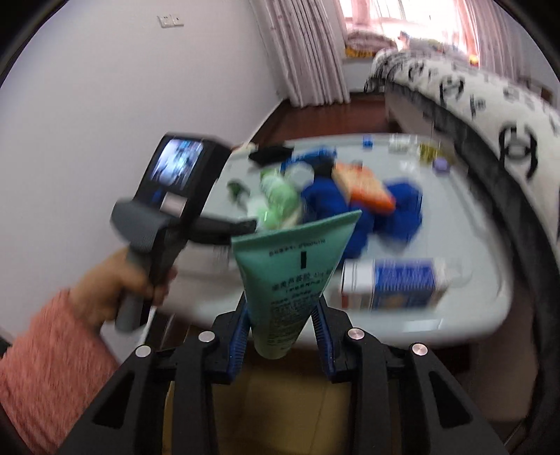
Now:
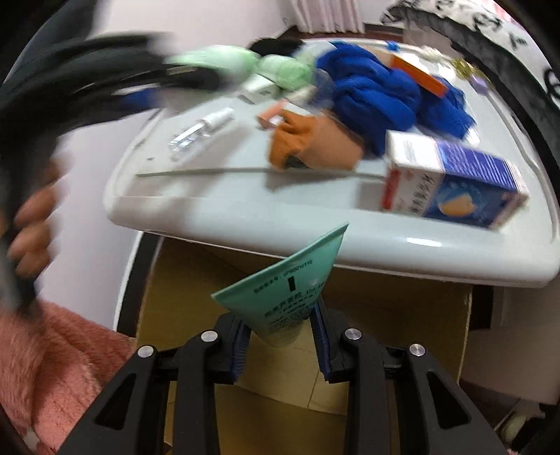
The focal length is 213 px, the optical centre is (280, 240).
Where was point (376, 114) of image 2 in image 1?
hidden
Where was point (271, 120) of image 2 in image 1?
hidden
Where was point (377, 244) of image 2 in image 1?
hidden
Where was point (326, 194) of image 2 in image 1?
hidden
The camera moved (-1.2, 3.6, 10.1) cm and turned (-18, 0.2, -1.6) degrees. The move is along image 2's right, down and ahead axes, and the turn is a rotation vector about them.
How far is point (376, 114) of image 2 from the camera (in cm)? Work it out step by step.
Match in image 1: hidden, so can't triangulate
Depth ≈ 12.2 cm
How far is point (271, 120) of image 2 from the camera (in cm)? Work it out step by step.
Match in image 1: hidden, so can't triangulate
Depth ≈ 19.8 cm
